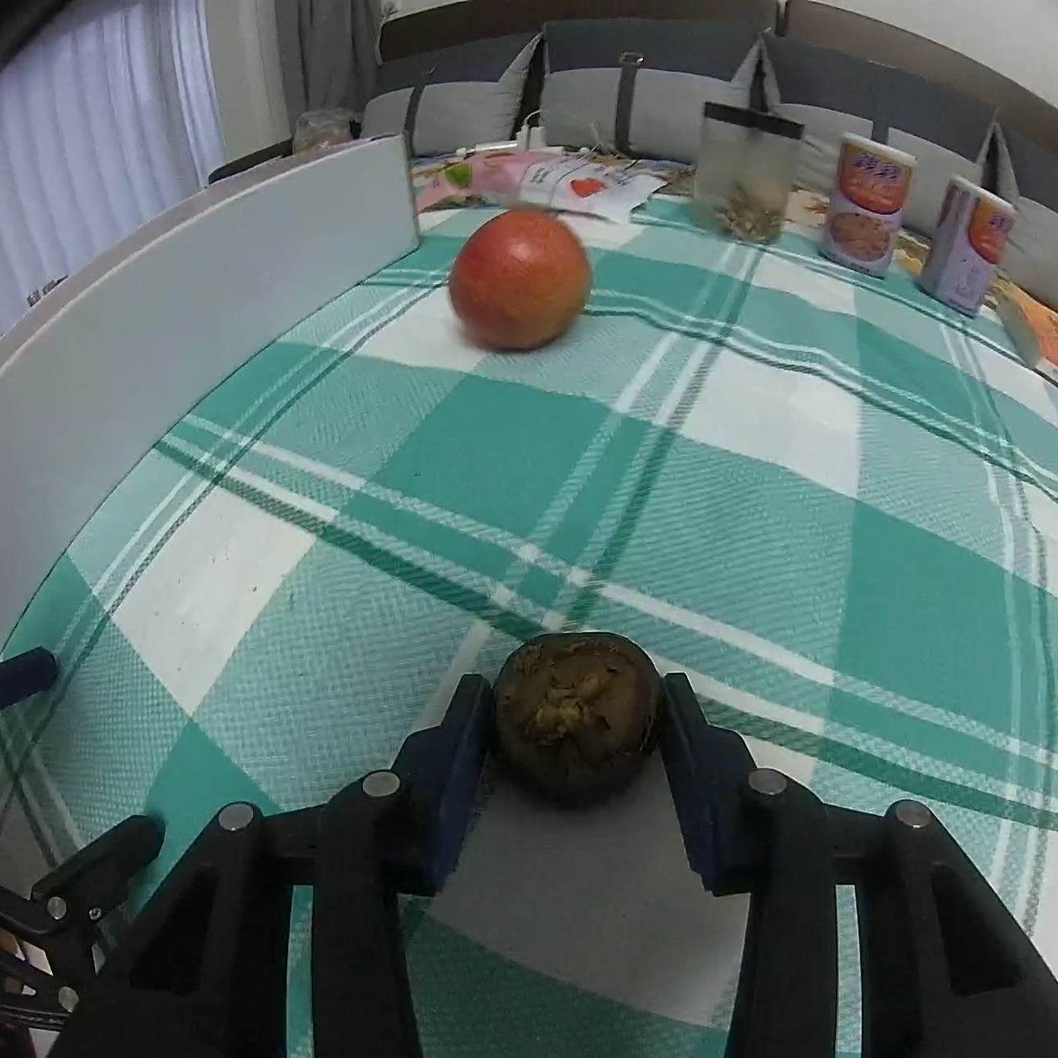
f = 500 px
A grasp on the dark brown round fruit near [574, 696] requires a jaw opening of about three centimetres.
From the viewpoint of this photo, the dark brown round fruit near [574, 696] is ten centimetres away.
